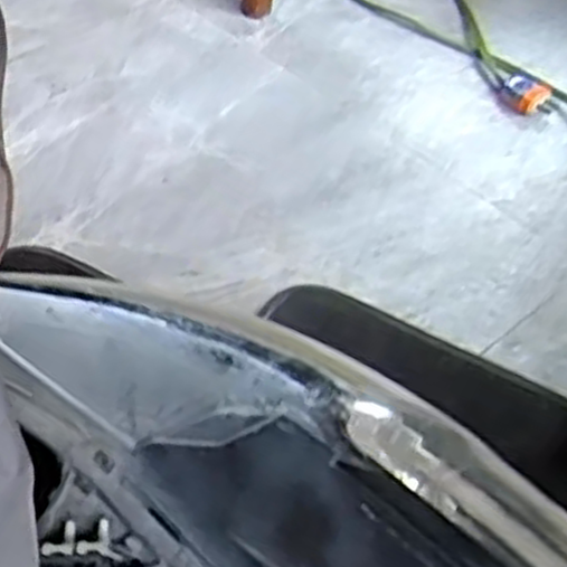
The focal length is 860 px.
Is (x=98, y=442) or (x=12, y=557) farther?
(x=98, y=442)

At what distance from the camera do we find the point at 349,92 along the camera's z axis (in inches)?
37.56

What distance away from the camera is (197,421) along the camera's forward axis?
1.430 feet

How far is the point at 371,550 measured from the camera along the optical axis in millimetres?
402

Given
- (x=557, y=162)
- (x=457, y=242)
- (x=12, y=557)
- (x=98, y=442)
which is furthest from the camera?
(x=557, y=162)

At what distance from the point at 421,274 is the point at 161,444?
15.87 inches

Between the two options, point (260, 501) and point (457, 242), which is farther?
point (457, 242)

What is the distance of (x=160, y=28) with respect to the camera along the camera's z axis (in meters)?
1.015

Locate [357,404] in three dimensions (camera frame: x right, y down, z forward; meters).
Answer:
(0.034, 0.057, 0.437)

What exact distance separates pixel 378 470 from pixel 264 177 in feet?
1.570

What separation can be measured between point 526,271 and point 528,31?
407 millimetres

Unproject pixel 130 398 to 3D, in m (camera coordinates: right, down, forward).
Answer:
(-0.080, 0.059, 0.449)

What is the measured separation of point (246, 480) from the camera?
41.8 centimetres

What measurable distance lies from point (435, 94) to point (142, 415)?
0.624m

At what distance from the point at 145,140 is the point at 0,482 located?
55.9cm

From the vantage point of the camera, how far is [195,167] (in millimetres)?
855

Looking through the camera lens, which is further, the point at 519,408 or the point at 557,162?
the point at 557,162

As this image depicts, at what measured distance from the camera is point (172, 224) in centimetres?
80.3

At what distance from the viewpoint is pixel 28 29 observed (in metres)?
0.986

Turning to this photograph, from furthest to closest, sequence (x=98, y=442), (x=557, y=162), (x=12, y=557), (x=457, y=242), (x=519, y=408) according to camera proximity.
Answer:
(x=557, y=162) → (x=457, y=242) → (x=519, y=408) → (x=98, y=442) → (x=12, y=557)

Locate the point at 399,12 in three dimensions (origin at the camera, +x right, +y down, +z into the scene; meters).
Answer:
(0.142, -0.331, 1.050)

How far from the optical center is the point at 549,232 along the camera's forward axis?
2.709 feet

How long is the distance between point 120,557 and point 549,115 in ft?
2.257
